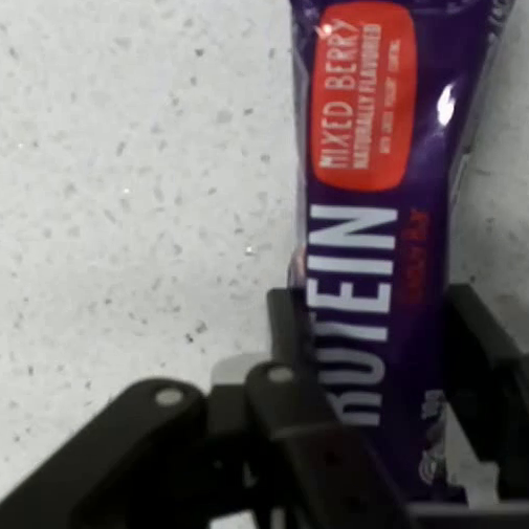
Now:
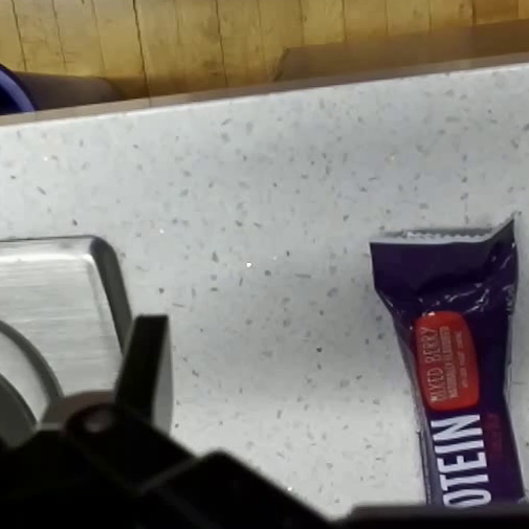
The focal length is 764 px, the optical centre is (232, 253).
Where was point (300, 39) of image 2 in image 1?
hidden
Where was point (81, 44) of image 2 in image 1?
out of view
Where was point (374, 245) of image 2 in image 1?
out of view
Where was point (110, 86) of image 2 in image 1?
hidden
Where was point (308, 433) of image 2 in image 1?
[157, 188]
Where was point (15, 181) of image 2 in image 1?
out of view
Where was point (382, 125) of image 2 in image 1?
out of view
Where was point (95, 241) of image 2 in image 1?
out of view
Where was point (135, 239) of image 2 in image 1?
out of view
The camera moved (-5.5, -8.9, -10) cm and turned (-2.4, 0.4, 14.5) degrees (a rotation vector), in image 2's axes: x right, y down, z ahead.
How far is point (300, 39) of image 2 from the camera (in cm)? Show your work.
In image 1: hidden, so can't triangulate
Depth ~ 108.8 cm
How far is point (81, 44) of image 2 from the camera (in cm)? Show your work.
In image 1: out of view, so can't triangulate
Depth ~ 111.5 cm
